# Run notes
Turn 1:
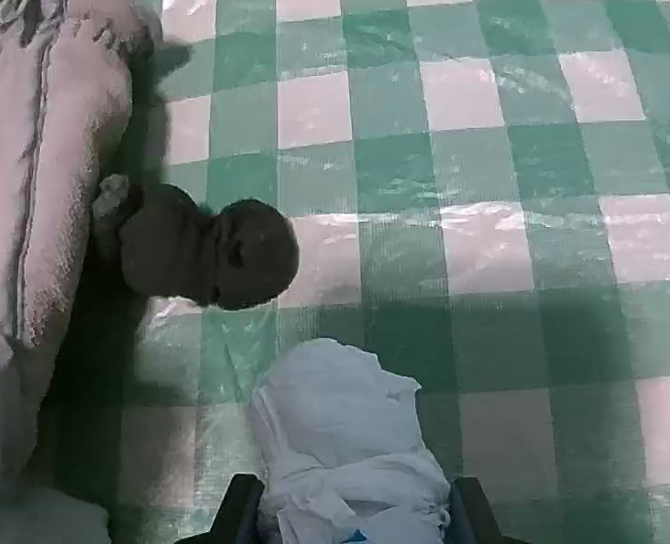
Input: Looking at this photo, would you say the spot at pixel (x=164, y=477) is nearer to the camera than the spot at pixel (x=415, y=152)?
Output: Yes
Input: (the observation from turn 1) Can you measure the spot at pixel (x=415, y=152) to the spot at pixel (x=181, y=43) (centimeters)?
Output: They're about 13.0 cm apart.
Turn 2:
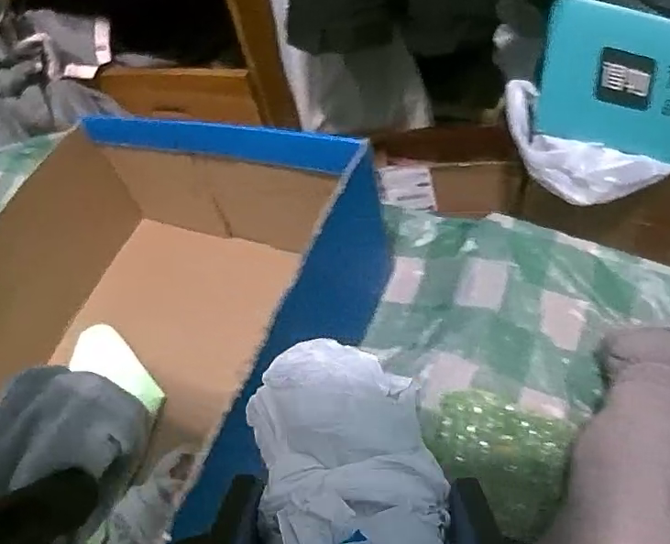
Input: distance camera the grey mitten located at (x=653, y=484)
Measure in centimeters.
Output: It's about 21.8 cm away.
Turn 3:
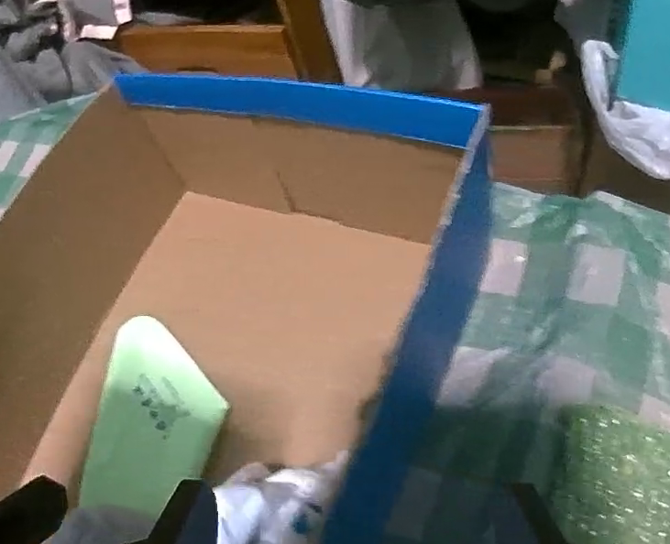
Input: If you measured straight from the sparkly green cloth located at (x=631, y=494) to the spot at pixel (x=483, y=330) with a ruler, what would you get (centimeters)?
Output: Approximately 11.4 cm.
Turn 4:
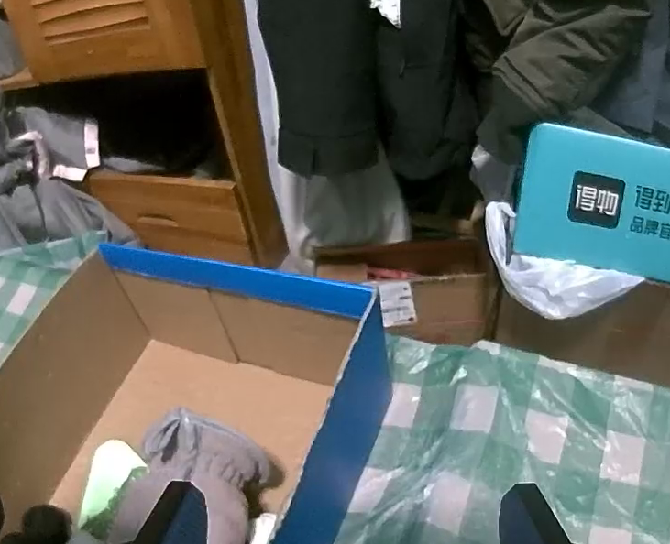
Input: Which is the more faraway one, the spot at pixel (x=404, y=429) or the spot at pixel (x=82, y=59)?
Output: The spot at pixel (x=82, y=59) lies farther out.
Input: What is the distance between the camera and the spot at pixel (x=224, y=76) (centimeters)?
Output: Somewhere near 77.7 cm.
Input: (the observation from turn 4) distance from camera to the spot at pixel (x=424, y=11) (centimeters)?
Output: 53.7 cm, roughly.
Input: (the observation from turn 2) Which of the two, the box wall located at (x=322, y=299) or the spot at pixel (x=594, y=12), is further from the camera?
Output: It's the spot at pixel (x=594, y=12).
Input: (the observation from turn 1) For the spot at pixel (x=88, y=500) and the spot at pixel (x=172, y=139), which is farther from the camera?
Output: The spot at pixel (x=172, y=139) is further.
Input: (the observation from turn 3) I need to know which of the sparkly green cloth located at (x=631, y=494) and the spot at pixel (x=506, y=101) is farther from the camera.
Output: Farther: the spot at pixel (x=506, y=101)
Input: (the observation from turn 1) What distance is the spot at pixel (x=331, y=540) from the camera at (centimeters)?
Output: I'd say 8.8 cm.
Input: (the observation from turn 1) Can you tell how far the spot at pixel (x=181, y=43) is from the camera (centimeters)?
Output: 25.3 cm or so.
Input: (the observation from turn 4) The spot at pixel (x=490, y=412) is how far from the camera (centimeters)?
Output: Its depth is about 35.5 cm.
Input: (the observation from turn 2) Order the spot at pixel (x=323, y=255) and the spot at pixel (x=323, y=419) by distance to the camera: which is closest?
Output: The closer one is the spot at pixel (x=323, y=419).
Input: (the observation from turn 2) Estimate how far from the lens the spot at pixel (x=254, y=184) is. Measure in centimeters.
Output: Around 34.8 cm.
